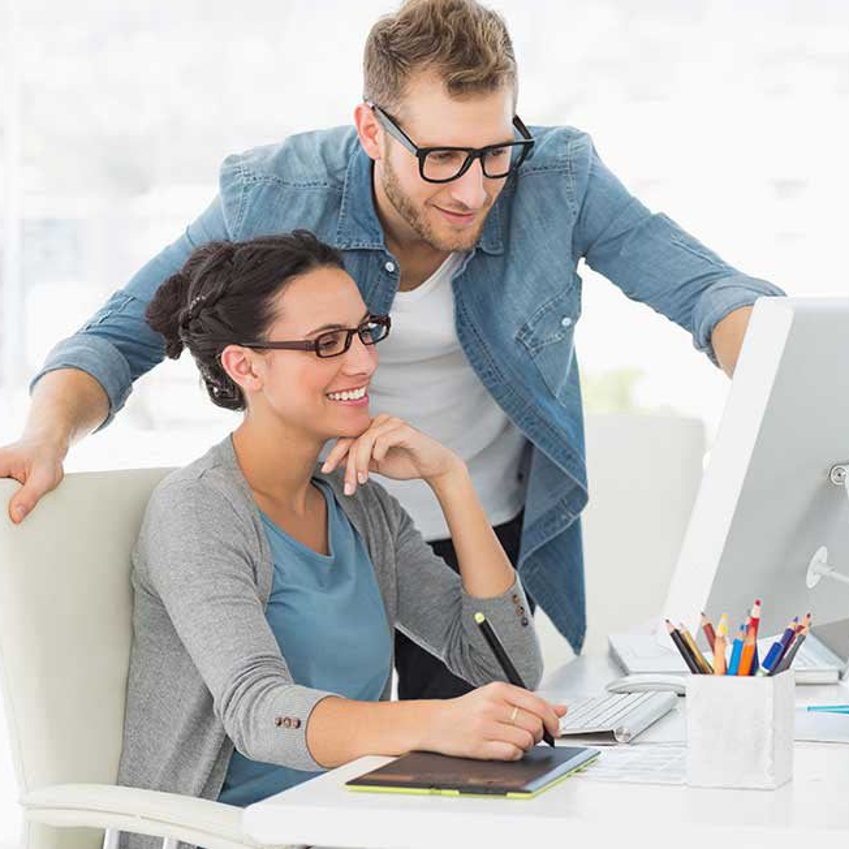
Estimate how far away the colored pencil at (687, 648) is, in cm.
303.1
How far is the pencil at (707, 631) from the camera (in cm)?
306.3
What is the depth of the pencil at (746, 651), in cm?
303.0
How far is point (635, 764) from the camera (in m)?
3.11
